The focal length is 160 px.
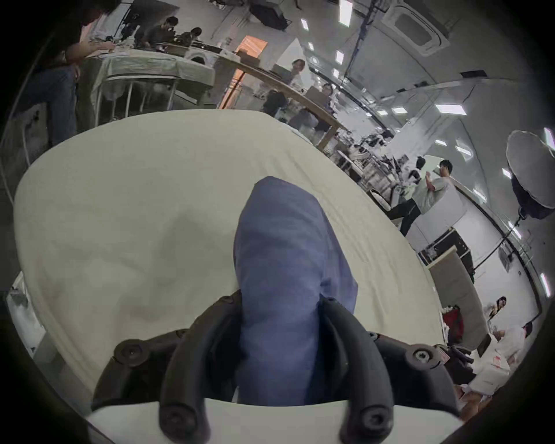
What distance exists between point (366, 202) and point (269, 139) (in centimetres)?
62.3

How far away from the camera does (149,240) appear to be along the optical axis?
13.4 centimetres

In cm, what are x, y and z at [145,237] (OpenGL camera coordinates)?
(-13.6, -1.5, -13.3)

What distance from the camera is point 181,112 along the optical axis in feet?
1.133

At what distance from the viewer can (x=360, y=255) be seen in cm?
37.6

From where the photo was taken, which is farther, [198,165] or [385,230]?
[385,230]

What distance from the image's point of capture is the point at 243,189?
0.906 ft

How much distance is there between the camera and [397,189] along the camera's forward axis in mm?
2609

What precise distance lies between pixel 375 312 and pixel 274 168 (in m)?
0.407

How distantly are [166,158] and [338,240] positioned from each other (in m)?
0.378

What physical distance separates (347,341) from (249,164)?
13.86 inches

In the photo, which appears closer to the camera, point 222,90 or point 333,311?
point 333,311

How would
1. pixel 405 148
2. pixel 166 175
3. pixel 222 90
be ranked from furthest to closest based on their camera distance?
pixel 405 148, pixel 222 90, pixel 166 175

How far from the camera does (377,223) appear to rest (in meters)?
0.706

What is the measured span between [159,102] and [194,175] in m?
1.902

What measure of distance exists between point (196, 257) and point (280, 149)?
0.486m

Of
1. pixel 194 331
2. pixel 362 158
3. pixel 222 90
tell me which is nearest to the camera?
pixel 194 331

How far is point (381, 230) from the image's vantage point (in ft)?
2.199

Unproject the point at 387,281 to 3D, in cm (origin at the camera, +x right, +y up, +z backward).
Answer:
(31.0, -16.9, -38.1)

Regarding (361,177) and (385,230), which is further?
(361,177)

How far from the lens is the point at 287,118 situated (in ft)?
6.748

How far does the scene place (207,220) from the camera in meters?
0.194

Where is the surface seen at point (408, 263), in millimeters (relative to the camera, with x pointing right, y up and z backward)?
(686, -217, -672)
